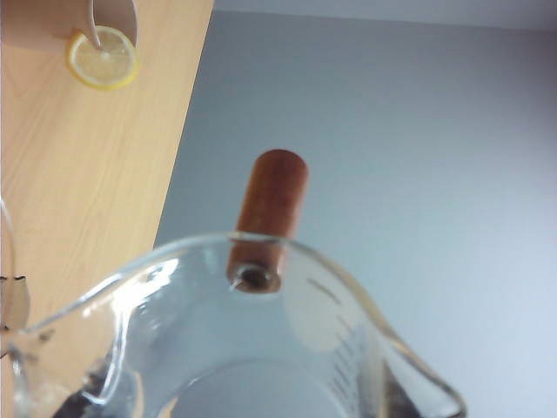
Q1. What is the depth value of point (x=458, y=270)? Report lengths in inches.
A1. around 62.4 inches

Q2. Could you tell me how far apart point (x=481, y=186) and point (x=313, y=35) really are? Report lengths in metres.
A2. around 1.277 metres

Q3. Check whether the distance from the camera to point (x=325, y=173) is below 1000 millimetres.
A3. no

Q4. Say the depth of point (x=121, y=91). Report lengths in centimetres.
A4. around 52.9 centimetres

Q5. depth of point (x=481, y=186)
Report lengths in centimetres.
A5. around 172.2 centimetres

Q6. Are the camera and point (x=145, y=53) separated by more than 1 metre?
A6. no

